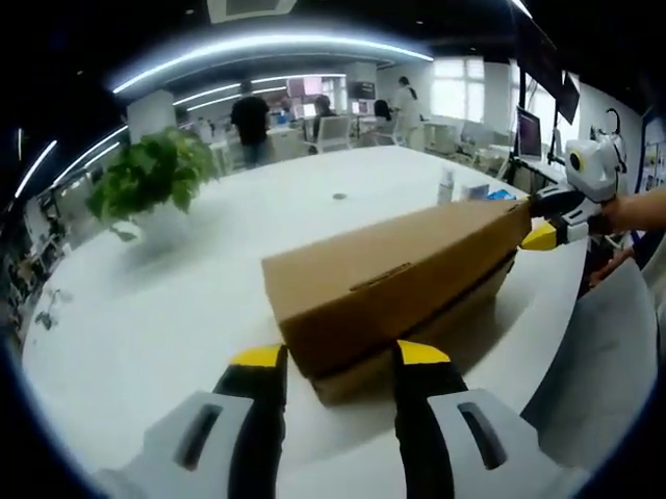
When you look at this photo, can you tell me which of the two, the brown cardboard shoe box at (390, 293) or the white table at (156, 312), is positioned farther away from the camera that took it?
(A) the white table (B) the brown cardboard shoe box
A
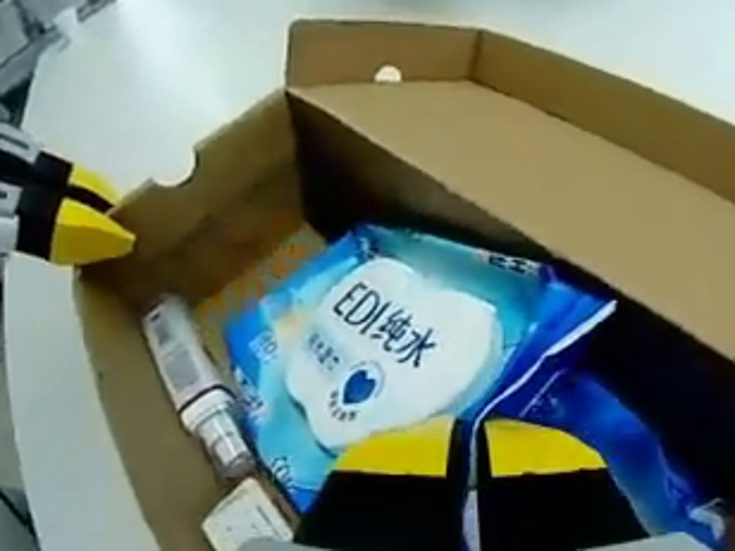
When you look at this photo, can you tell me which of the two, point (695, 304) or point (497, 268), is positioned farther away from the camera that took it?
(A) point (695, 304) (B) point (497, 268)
B
